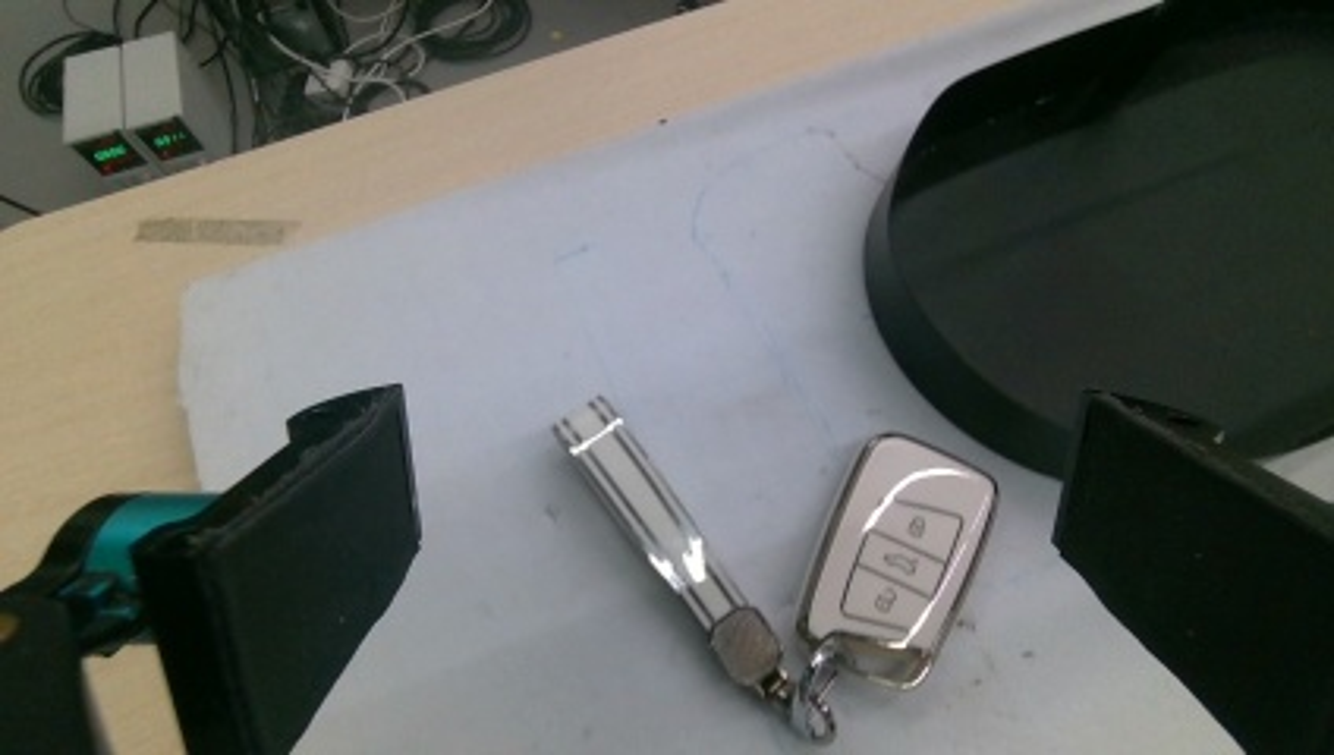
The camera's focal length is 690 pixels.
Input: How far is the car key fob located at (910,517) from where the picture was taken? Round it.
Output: 7 inches.
